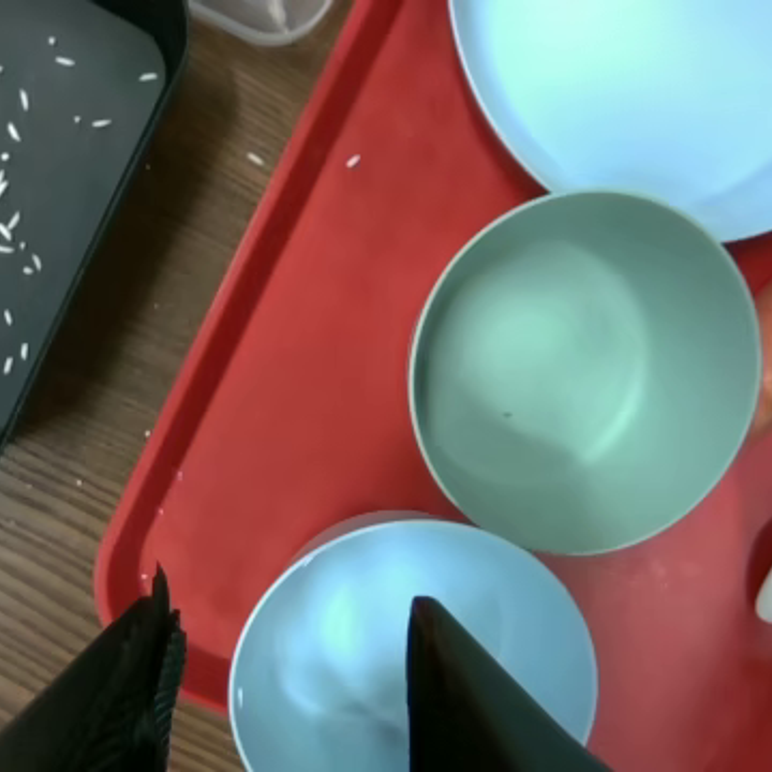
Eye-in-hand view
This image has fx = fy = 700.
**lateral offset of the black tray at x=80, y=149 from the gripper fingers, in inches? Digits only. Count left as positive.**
+2.9

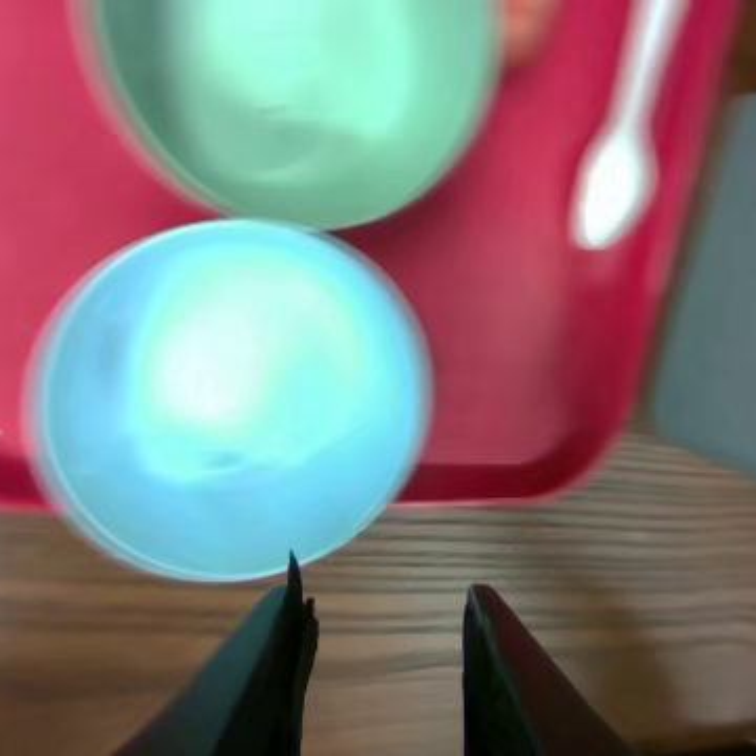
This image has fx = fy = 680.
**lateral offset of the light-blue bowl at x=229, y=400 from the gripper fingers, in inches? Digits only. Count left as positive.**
+2.2

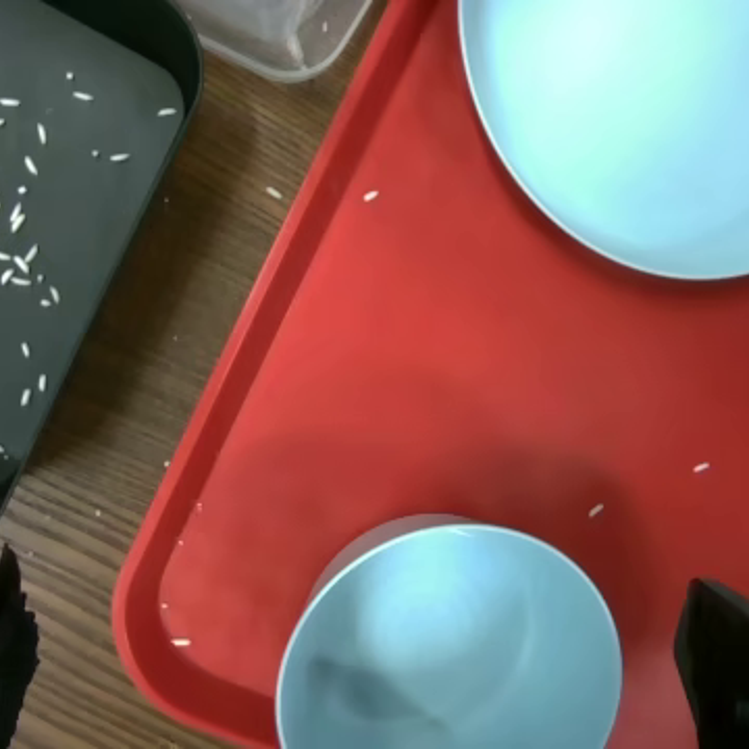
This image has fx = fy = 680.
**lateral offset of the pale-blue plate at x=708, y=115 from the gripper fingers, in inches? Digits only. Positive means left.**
-5.4

